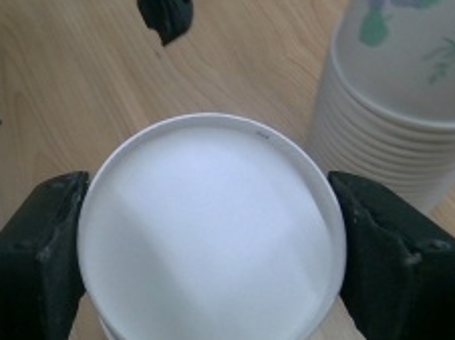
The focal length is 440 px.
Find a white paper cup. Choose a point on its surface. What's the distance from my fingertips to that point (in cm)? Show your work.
Where the fingertips would meet: pixel (204, 214), depth ≈ 11.2 cm
White paper cup: pixel (210, 244), depth ≈ 8.6 cm
Forward = object depth - fingertip depth = 8.6 - 11.2 = -2.6 cm
Right of the fingertips ≈ -0.1 cm
Down from the fingertips ≈ 0.4 cm
Distance = √(forward² + right² + down²) = √((-2.6)² + (-0.1)² + 0.4²) = 2.6 cm
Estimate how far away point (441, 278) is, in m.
0.069
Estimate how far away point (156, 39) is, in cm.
31.9
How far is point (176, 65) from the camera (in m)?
0.303
